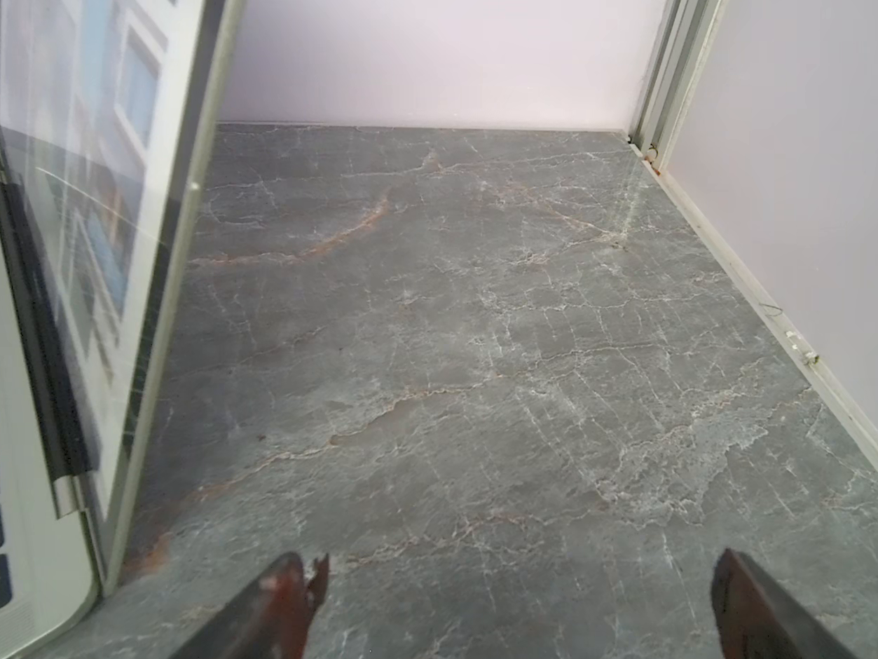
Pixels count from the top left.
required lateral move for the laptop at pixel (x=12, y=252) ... left
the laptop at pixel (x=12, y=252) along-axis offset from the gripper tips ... 15.3 centimeters
